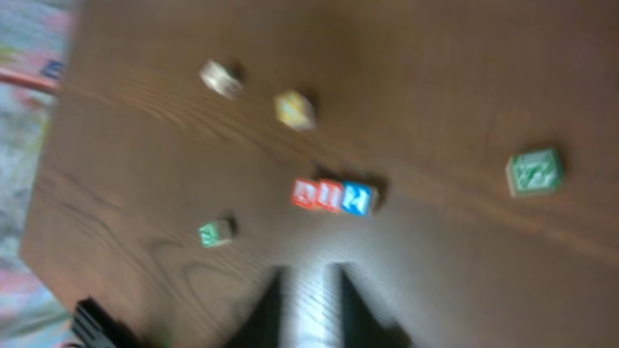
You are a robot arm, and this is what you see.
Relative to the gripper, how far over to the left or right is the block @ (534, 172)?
Right: 7.4 inches
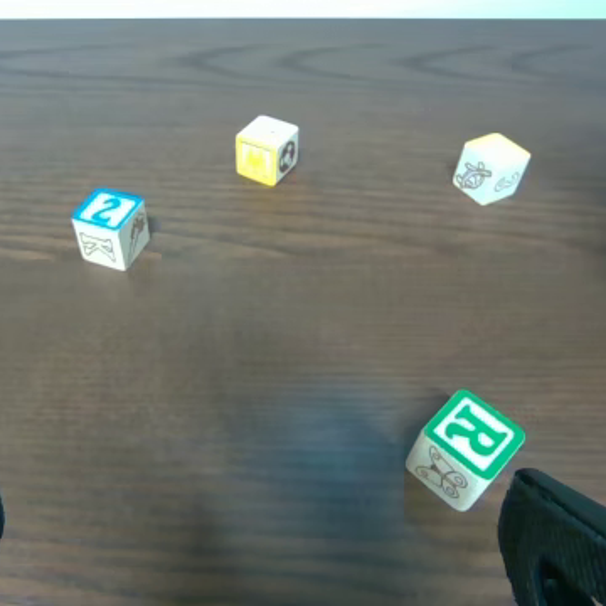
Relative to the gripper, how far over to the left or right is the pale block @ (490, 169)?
Right: 5.8 inches
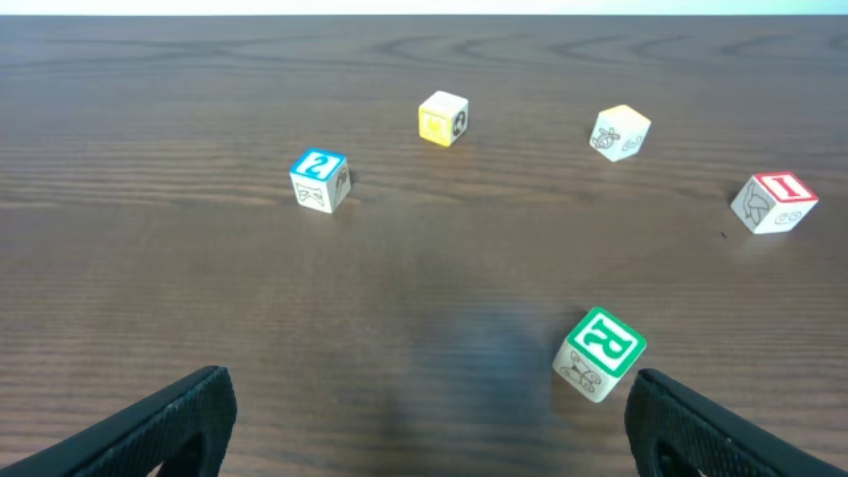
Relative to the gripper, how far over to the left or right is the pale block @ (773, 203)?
Right: 8.9 inches
